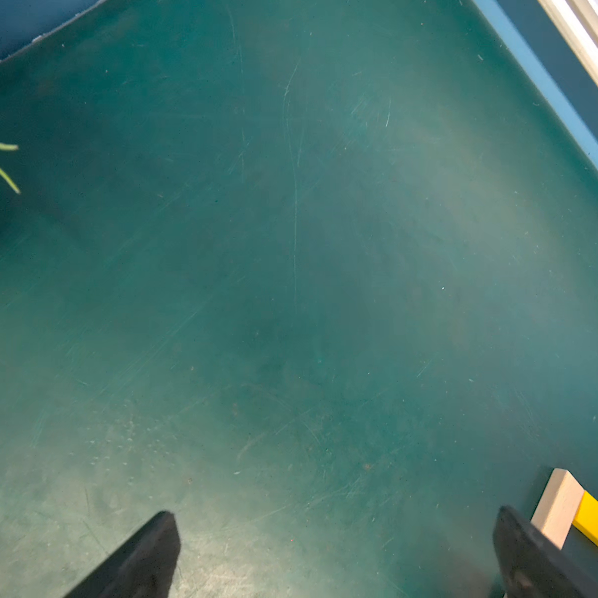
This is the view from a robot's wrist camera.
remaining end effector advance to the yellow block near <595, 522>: 13 cm
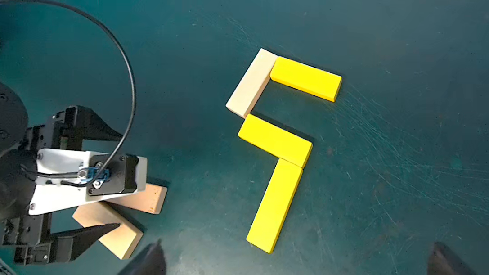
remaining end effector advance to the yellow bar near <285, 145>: 24 cm
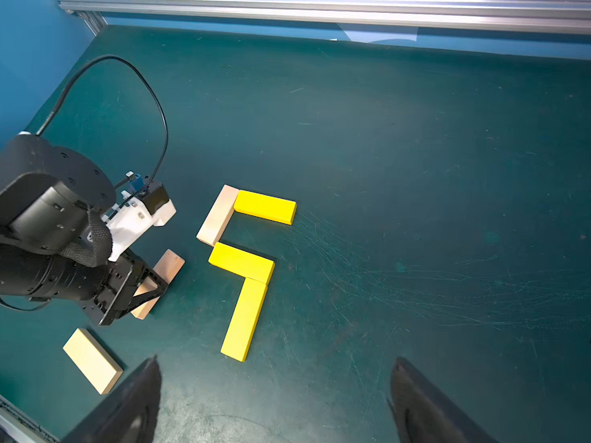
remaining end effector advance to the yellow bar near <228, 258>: 26 cm
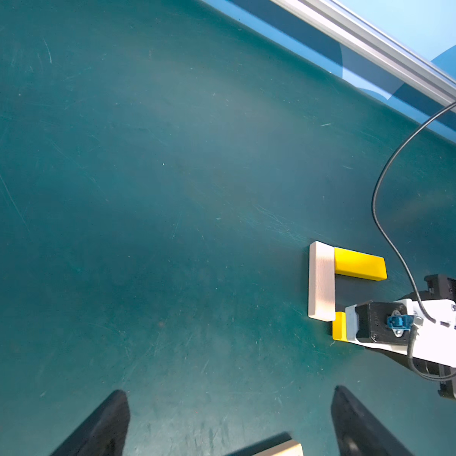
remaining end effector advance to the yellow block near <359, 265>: 21 cm
